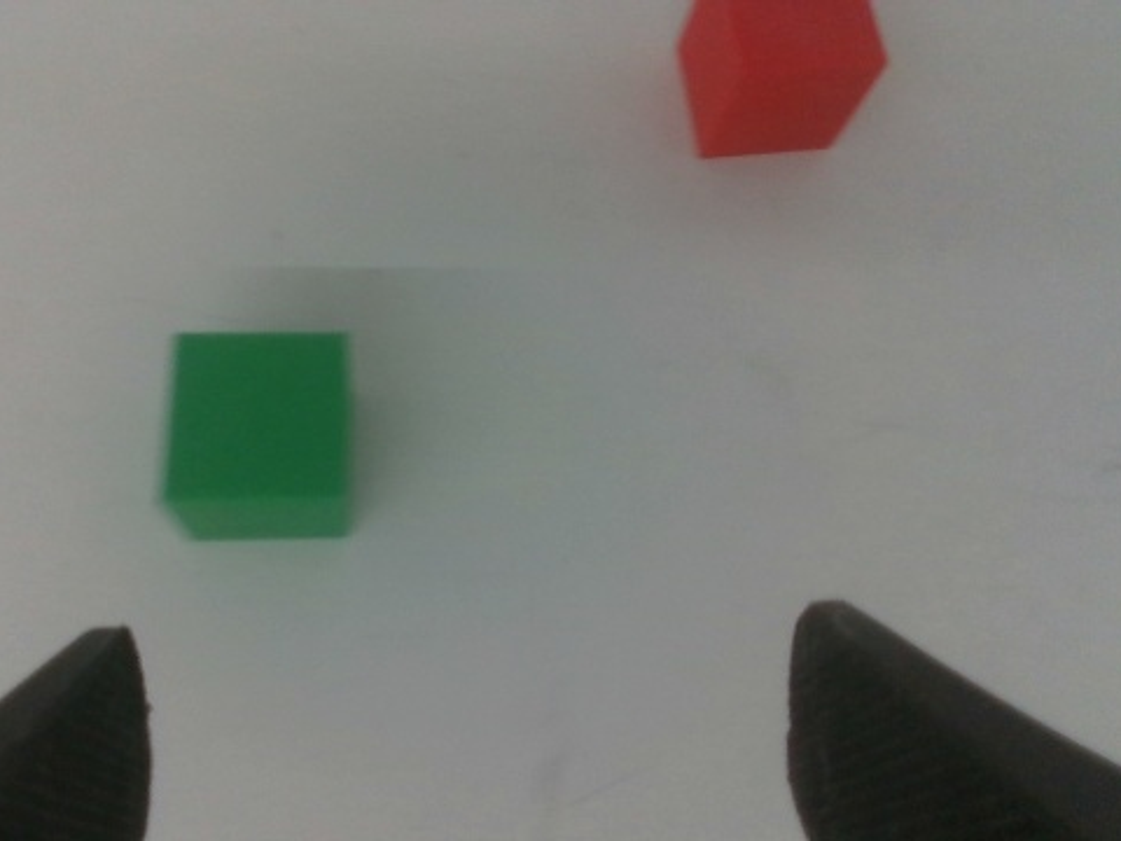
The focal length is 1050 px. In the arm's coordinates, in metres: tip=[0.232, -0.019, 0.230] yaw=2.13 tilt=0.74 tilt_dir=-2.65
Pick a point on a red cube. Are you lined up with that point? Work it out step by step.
Red cube: pixel (783, 57)
Where the gripper would land if it went straight down: (435, 763)
Error right in the image: about 0.120 m
Error up in the image: about 0.212 m
Image right, in the arm's axes = (cos(yaw), sin(yaw)) = (cos(2.13), sin(2.13)) = (-0.531, 0.848)
Image up, in the arm's axes = (-sin(yaw), cos(yaw)) = (-0.848, -0.531)
Move = error right * image right + error up * image up = 0.120 * (-0.531, 0.848) + 0.212 * (-0.848, -0.531) = (-0.243, -0.011) m
Goal = tip + move = (0.232, -0.019) + (-0.243, -0.011) = (-0.011, -0.030) m
Length of the move = sqrt((-0.243)^2 + (-0.011)^2) = 0.243 m
Lined up (within 0.02 m)? 0.243 >= 0.02, so no
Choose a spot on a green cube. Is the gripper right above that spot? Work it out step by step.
Green cube: pixel (260, 419)
Where the gripper would land if it went straight down: (435, 763)
Error right in the image: about -0.046 m
Error up in the image: about 0.090 m
Image right, in the arm's axes = (cos(yaw), sin(yaw)) = (cos(2.13), sin(2.13)) = (-0.531, 0.848)
Image up, in the arm's axes = (-sin(yaw), cos(yaw)) = (-0.848, -0.531)
Move = error right * image right + error up * image up = -0.046 * (-0.531, 0.848) + 0.090 * (-0.848, -0.531) = (-0.052, -0.087) m
Goal = tip + move = (0.232, -0.019) + (-0.052, -0.087) = (0.180, -0.106) m
Length of the move = sqrt((-0.052)^2 + (-0.087)^2) = 0.101 m
Lined up (within 0.02 m)? 0.101 >= 0.02, so no
